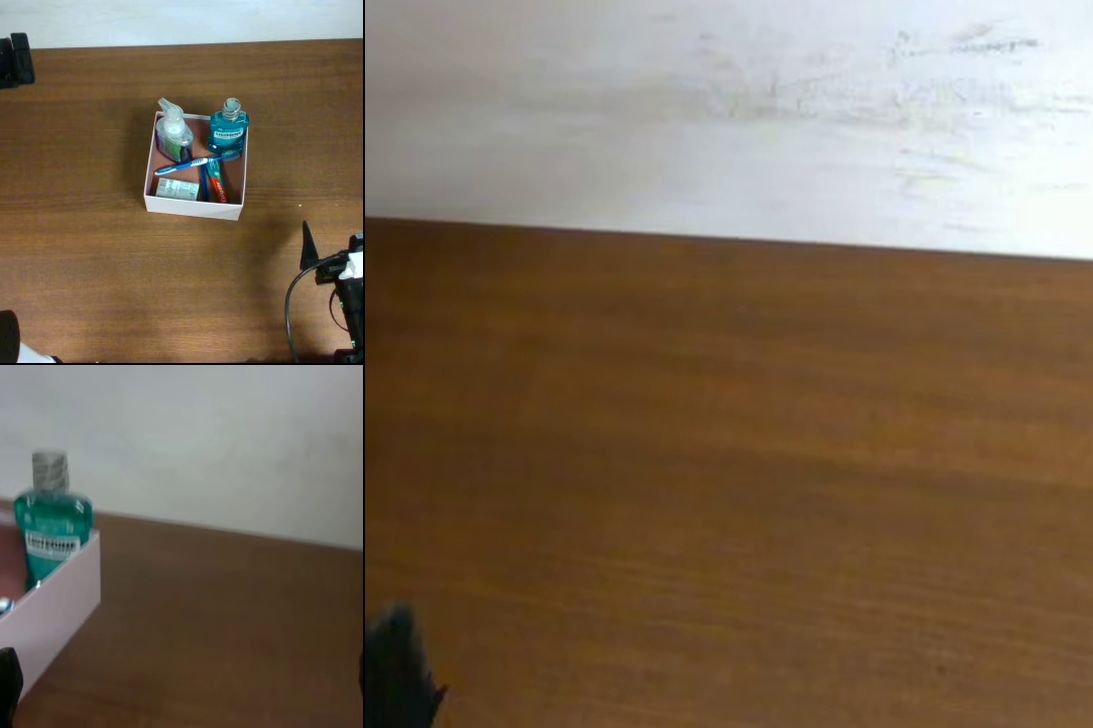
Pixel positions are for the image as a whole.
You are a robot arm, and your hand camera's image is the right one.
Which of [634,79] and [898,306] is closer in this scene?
[634,79]

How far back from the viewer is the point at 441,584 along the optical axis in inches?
19.11

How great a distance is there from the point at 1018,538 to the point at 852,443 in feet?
0.355

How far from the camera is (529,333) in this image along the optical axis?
554mm

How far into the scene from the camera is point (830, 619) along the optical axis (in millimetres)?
424

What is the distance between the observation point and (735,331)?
0.519 meters

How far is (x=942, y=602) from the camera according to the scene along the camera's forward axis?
0.413 meters

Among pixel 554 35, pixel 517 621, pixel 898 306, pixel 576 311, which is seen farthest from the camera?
pixel 576 311

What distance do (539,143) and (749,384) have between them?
0.649 ft

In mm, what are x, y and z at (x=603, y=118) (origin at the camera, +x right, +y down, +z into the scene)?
(-72, -143, 471)

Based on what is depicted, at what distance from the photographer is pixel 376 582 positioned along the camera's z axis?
49.5 cm

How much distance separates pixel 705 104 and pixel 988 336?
21.6 cm

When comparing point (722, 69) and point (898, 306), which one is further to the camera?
point (898, 306)

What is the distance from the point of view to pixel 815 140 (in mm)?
445

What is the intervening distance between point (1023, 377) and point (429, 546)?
1.217ft

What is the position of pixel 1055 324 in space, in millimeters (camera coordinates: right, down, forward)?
(201, -25, 469)

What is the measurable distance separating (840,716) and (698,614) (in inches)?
3.70

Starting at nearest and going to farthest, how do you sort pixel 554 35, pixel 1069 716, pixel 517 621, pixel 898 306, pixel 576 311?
pixel 1069 716 < pixel 554 35 < pixel 517 621 < pixel 898 306 < pixel 576 311

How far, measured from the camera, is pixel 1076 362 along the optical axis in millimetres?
455

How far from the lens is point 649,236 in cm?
57.0

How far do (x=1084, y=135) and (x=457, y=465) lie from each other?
41.8cm

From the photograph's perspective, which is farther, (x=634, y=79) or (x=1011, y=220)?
(x=1011, y=220)

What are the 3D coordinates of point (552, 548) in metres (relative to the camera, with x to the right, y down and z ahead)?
(-0.102, 0.108, 0.480)
